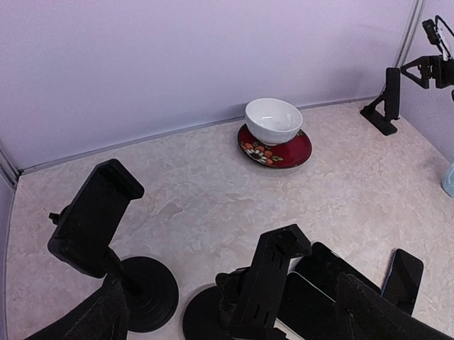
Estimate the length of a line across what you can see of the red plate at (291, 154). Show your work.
Actual size: about 15.3 cm
Edges: (239, 143), (311, 151)
Size in the image = sqrt((311 - 239)^2 + (151 - 143)^2) = 72 px
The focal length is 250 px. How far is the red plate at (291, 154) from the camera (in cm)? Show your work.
Depth = focal length * actual size / size in the image = 250 * 15.3 / 72 = 53.1 cm
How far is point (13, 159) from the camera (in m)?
0.439
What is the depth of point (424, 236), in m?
0.384
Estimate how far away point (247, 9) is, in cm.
42.8
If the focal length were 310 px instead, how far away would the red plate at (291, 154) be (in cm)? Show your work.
Depth = focal length * actual size / size in the image = 310 * 15.3 / 72 = 65.9 cm
